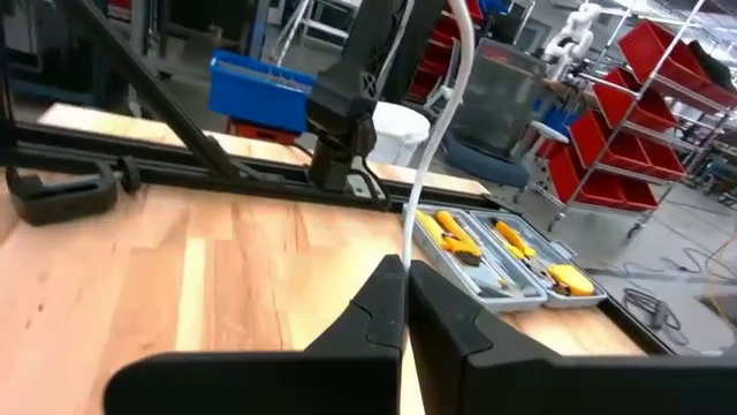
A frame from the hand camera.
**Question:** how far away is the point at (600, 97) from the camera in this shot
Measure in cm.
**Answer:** 269.9 cm

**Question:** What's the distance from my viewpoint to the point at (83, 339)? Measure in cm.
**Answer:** 25.2 cm

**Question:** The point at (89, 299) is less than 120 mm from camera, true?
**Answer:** no

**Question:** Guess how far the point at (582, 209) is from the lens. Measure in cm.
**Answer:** 296.0 cm

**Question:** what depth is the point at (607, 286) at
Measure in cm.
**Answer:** 241.1 cm

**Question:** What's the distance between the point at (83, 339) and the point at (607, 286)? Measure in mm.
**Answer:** 2804 mm

